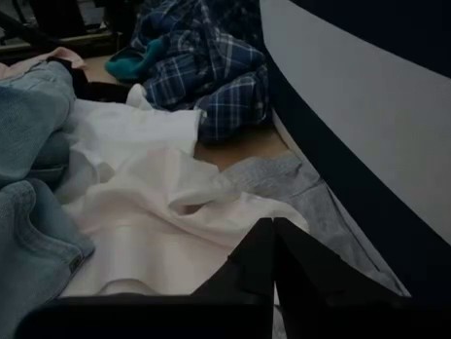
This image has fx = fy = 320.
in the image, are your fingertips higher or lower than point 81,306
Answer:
higher
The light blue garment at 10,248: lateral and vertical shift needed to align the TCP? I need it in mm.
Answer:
left: 154, down: 54
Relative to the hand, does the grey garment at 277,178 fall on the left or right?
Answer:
right
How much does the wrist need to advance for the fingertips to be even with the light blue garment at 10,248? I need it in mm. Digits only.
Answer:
69
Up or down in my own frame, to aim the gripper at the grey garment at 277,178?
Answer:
down
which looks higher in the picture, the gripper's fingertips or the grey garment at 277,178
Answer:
the grey garment at 277,178
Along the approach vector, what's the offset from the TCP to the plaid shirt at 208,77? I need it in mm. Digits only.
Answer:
295
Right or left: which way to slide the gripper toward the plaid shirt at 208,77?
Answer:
left
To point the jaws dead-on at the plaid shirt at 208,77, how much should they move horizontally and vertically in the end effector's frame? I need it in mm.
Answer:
left: 50, up: 33
